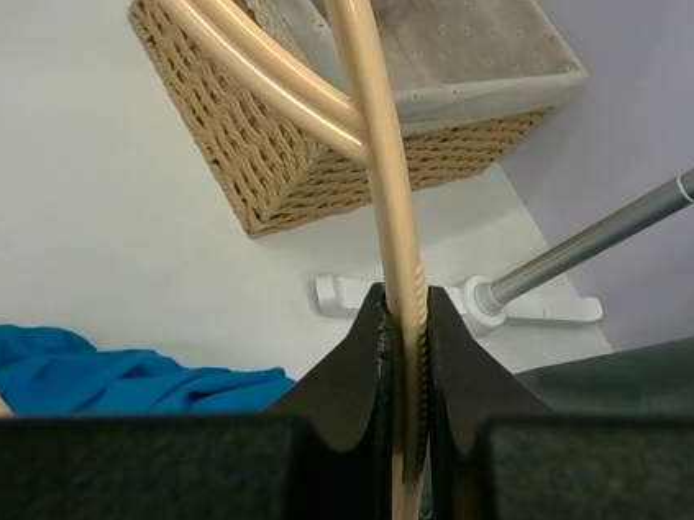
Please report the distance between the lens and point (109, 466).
From the viewpoint of this photo, point (109, 466) is 1.4 inches away.
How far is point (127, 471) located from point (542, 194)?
The distance separating point (127, 471) and point (542, 194) is roughly 30.4 inches.
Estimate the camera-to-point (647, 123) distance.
From the lens, point (647, 123) is about 25.3 inches away.
